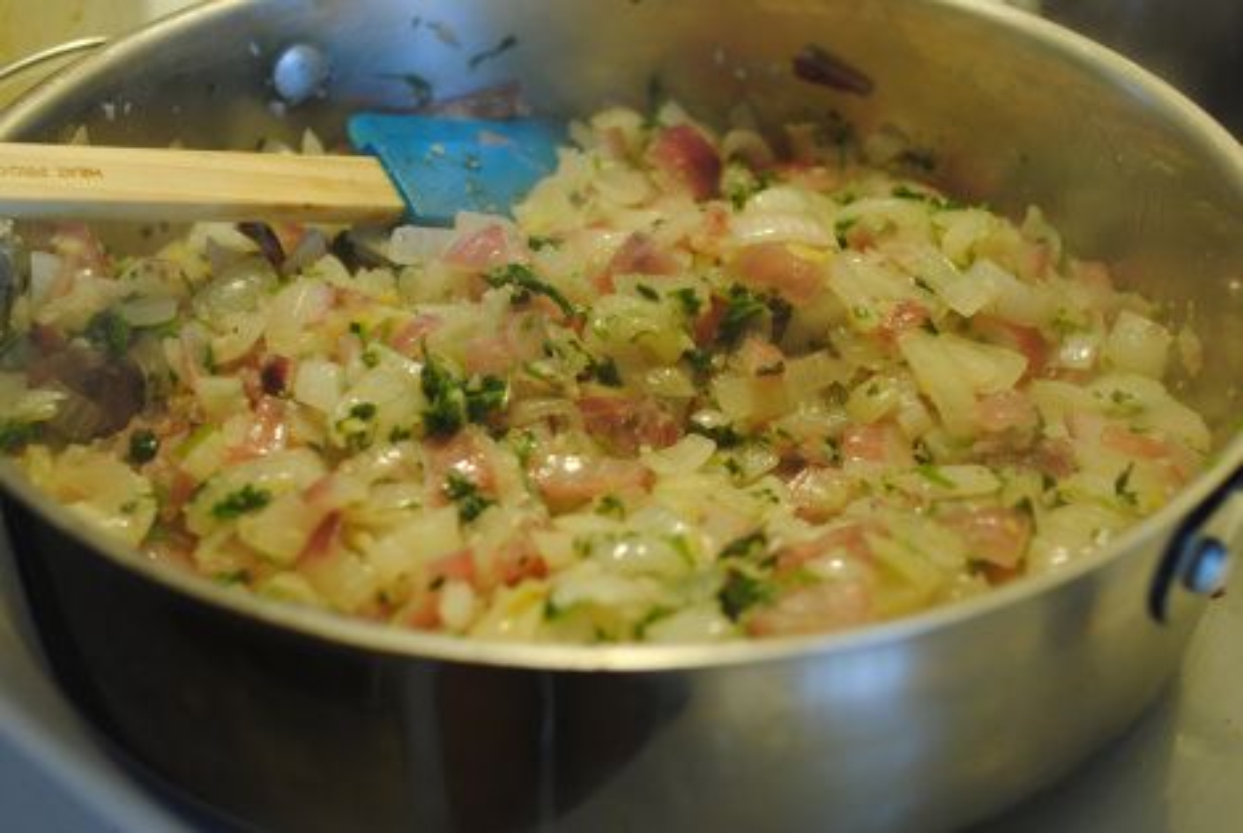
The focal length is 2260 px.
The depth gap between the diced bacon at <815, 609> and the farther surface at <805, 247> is 115 mm.
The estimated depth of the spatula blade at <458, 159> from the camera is 589 mm.
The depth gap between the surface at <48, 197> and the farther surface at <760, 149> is 125 mm.
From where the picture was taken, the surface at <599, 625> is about 439 mm away.
